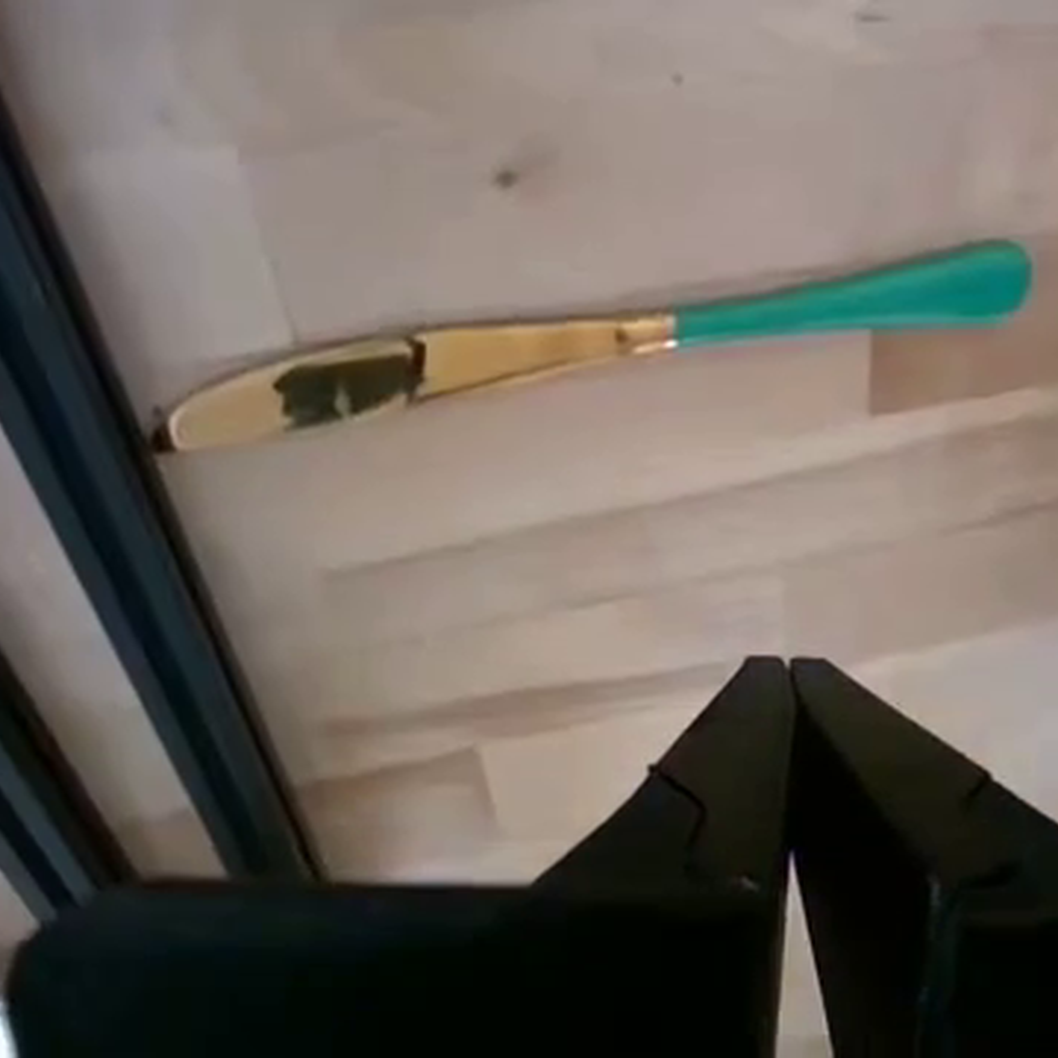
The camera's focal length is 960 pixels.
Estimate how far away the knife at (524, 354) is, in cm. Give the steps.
True span ≈ 22.8 cm
Edges: (164, 411), (1032, 274)
Span in pixels = sqrt((1032 - 164)^2 + (411 - 274)^2) = 879 px
Depth = focal length * true span / span in pixels = 960 * 22.8 / 879 = 24.9 cm
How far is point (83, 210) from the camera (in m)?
0.20
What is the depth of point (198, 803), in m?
0.27
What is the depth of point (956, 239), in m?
0.26
